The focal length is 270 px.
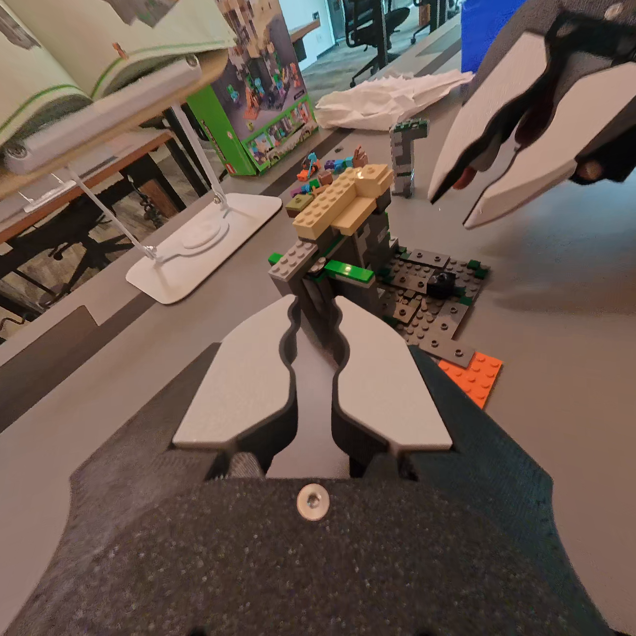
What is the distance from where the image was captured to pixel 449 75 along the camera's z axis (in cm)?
44.7

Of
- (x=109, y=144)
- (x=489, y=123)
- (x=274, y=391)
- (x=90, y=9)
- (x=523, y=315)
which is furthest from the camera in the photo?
(x=109, y=144)

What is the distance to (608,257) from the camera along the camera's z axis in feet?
0.640

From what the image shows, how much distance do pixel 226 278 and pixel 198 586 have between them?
0.314 metres

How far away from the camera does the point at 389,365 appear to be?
0.086m

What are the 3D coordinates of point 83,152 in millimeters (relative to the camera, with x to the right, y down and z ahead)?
(-234, -164, 266)

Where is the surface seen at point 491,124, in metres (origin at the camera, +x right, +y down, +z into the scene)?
(0.104, -0.116, 0.160)

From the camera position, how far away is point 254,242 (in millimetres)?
357

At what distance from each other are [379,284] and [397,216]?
106 mm

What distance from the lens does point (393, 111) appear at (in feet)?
1.358

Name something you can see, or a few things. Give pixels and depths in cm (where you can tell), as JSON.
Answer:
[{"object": "green set box", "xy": [261, 103], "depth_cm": 45.6}, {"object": "lego build", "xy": [347, 240]}]

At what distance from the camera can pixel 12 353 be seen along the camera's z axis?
0.369m

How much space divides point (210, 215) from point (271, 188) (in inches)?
4.33

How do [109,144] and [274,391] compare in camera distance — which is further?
[109,144]

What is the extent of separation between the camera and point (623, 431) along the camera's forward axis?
0.136 meters

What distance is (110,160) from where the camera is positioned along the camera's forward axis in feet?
4.112

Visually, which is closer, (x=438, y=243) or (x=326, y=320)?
(x=326, y=320)

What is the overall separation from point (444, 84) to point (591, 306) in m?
0.443
